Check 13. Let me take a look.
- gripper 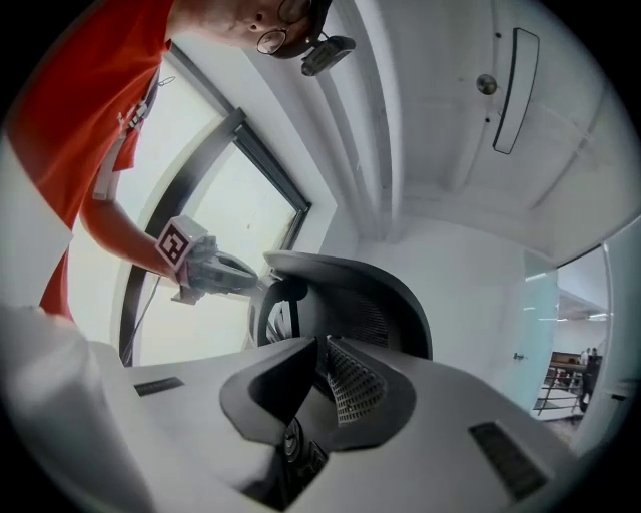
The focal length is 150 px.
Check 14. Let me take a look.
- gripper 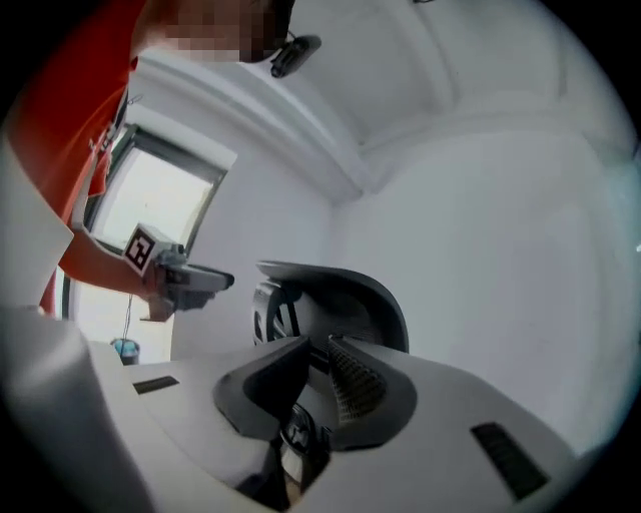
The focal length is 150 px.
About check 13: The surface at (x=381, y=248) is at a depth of 6.8ft.
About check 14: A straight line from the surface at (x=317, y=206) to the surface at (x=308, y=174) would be 1.0ft long.
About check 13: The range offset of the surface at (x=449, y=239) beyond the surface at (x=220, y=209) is 3.1ft.
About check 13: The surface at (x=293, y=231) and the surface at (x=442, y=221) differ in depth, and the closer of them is the surface at (x=293, y=231).
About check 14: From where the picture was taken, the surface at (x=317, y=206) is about 4.9ft away.
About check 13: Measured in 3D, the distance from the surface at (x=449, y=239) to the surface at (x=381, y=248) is 3.3ft.
